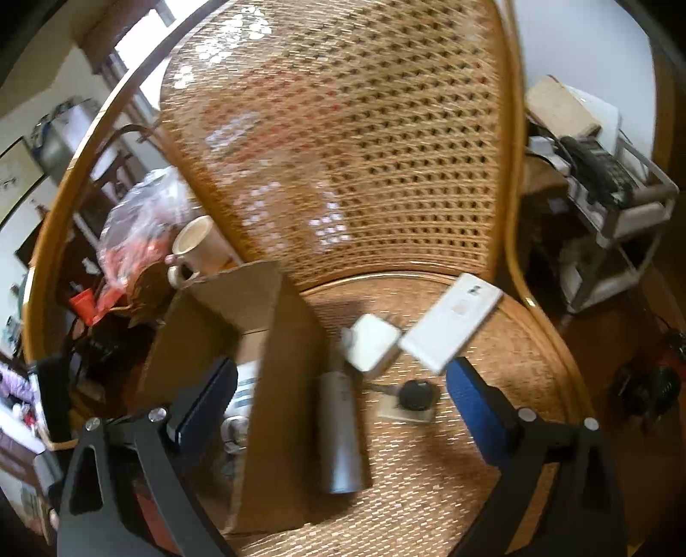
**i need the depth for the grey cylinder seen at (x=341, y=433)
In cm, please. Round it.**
19

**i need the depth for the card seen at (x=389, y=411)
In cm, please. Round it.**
21

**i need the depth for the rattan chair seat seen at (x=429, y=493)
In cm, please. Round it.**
15

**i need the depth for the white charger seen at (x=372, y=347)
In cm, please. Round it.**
24

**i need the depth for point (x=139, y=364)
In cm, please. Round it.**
115

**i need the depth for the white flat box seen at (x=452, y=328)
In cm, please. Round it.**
22

